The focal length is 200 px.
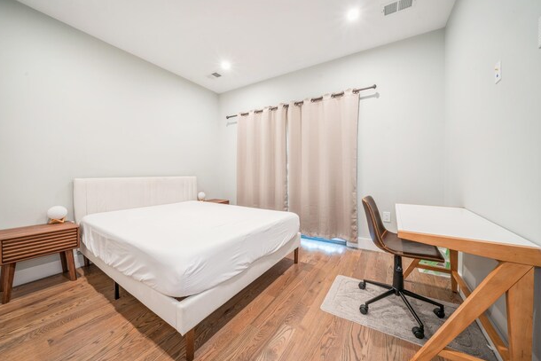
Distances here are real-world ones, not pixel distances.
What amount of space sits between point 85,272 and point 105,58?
2.71m

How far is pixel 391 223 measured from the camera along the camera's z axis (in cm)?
273

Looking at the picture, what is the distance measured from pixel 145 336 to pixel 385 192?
2.94 metres

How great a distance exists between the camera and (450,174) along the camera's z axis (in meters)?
2.17

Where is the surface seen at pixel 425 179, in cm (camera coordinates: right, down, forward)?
(197, -1, 250)

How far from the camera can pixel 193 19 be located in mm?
2306

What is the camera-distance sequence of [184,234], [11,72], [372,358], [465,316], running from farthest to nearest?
1. [11,72]
2. [184,234]
3. [372,358]
4. [465,316]

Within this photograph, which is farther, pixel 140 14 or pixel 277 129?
pixel 277 129

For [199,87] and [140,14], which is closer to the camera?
[140,14]

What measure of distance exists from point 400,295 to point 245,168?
9.97ft

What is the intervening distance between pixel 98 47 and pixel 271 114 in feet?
8.22

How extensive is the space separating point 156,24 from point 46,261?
9.67 ft

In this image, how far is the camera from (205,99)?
4112 millimetres

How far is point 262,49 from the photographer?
112 inches

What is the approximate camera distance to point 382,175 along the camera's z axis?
2746mm

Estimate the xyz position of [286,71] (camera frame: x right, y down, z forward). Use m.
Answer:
(0.27, -1.86, 3.43)

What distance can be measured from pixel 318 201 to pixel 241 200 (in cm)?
157

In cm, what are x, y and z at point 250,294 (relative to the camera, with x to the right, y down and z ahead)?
(-18, 106, 187)

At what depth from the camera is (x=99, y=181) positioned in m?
2.60

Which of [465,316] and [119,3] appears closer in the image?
[465,316]

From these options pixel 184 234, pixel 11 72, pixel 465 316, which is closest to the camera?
pixel 465 316

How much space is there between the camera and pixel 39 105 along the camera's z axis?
2232 millimetres

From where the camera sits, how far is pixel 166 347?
1316 mm
